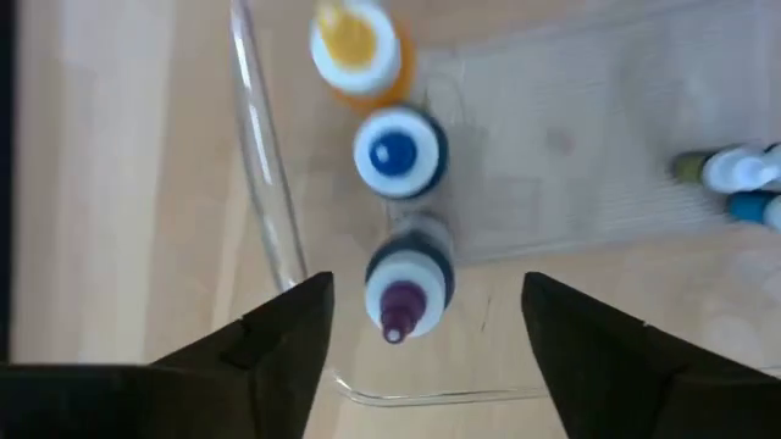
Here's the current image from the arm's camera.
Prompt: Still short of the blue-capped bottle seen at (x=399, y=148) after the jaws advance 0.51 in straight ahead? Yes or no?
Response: Yes

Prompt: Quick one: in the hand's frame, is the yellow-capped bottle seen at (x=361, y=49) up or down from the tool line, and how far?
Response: 6.4 cm up

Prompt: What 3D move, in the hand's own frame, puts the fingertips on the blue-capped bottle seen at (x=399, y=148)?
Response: 0.9 cm left, then 3.5 cm up, then 2.8 cm forward

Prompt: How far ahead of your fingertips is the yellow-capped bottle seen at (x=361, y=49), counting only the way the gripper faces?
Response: 2.9 cm

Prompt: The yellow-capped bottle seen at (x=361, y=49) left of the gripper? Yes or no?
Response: Yes

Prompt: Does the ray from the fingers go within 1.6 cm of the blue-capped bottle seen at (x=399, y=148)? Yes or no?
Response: No

